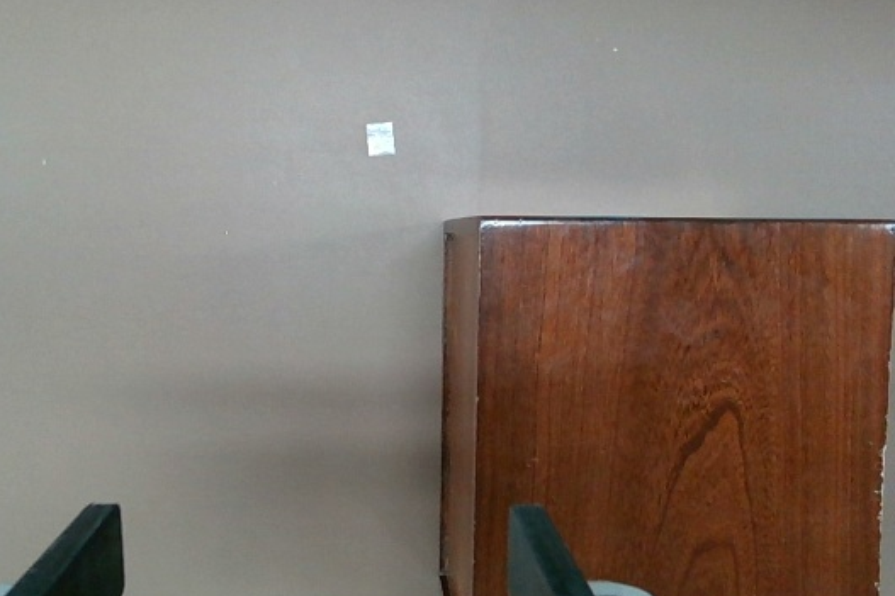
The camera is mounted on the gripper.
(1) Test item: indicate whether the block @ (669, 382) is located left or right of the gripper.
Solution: Right.
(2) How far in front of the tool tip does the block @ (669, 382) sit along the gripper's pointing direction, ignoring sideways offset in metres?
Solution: Roughly 0.241 metres.
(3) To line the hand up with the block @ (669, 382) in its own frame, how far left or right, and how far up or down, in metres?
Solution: Right: 0.204 metres, down: 0.027 metres.
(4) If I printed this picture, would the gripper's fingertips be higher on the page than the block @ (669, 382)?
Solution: No.
